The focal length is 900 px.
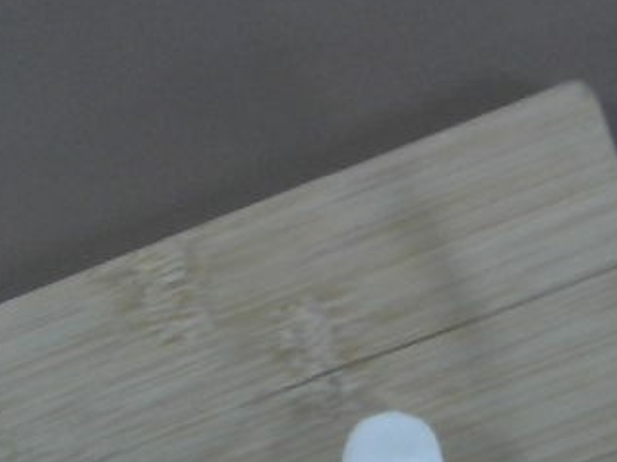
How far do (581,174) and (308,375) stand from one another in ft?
0.202

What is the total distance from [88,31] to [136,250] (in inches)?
1.94

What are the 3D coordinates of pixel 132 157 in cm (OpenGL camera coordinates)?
(-3.6, 1.5, -18.4)

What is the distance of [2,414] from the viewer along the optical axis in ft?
0.559

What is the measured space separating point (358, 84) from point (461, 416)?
0.068m

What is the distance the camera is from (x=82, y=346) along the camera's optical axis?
16.9 cm

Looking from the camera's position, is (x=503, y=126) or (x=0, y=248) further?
(x=0, y=248)

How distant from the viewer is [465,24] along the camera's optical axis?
0.587 ft

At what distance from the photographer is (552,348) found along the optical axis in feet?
0.529

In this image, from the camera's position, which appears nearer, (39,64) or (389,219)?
(389,219)

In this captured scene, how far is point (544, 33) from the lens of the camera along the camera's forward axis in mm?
177

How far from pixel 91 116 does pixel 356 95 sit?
0.054m

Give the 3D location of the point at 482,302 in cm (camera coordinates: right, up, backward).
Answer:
(3.2, -1.3, -16.3)

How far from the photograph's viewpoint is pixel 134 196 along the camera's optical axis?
18.4cm

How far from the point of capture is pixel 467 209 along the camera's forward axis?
164 mm

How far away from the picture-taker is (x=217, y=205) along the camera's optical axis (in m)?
0.182

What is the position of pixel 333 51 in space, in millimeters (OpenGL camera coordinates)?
(5, 36, -181)

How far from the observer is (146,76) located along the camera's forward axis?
0.184 metres

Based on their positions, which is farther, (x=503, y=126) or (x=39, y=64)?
(x=39, y=64)
